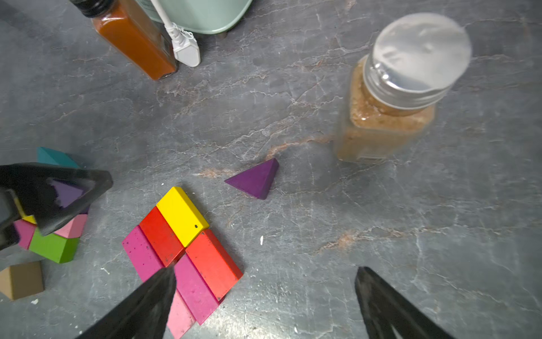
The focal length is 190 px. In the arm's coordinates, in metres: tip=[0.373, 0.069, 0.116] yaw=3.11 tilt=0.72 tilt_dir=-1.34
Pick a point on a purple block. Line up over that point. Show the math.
Purple block: at (67, 192)
Going straight down, the gripper lands at: (289, 246)
Offset right in the picture ≈ -0.296 m
Offset up in the picture ≈ 0.055 m
Picture right, in the arm's axes = (cos(yaw), sin(yaw)) = (cos(3.11), sin(3.11)) = (-1.000, 0.032)
Picture up, in the arm's axes = (-sin(yaw), cos(yaw)) = (-0.032, -1.000)
Move = offset right × picture right + offset up × picture up = -0.296 × (-1.000, 0.032) + 0.055 × (-0.032, -1.000) = (0.294, -0.064) m
Target = tip + move = (0.373, 0.069) + (0.294, -0.064) = (0.667, 0.005) m
Distance to move = √(0.294² + (-0.064)²) = 0.301 m
Lined up to begin with (within 0.02 m)? 0.301 ≥ 0.02, so no
